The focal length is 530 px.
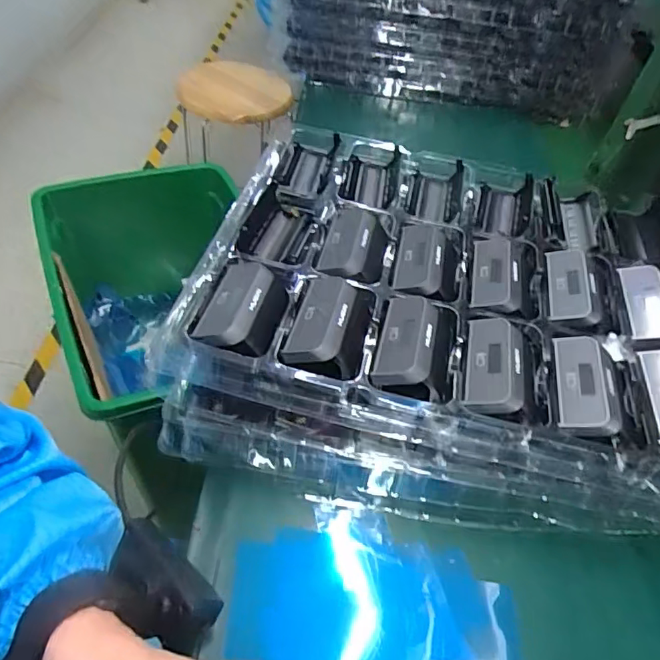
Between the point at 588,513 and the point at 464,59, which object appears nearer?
the point at 588,513

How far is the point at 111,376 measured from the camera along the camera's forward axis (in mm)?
850

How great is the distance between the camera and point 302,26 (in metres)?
0.78

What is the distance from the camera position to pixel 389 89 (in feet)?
2.73

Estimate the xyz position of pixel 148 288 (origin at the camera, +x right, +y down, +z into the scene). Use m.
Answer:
(-0.352, -0.080, 1.021)

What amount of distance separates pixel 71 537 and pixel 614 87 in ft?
2.92

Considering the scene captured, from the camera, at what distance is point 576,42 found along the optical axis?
73.7 cm

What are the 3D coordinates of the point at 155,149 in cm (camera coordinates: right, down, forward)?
(-70.8, -73.0, 212.9)

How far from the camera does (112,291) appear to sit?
101.3 centimetres

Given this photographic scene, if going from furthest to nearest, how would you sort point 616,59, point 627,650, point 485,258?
point 616,59, point 485,258, point 627,650

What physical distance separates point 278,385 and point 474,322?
0.14 metres

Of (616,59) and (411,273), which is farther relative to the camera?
(616,59)

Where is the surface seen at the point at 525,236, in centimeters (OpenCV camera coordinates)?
(16.2, -7.7, 43.6)

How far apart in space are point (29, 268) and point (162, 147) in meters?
0.84

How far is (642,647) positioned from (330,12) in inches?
31.64

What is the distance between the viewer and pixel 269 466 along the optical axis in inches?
14.63

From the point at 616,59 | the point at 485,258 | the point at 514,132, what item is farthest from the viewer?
the point at 514,132

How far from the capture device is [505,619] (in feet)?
1.10

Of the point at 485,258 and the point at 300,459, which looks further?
the point at 485,258

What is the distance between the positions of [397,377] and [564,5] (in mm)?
665

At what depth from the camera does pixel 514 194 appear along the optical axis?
48.9cm

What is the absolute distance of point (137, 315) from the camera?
1.04m

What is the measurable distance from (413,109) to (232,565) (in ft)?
2.38
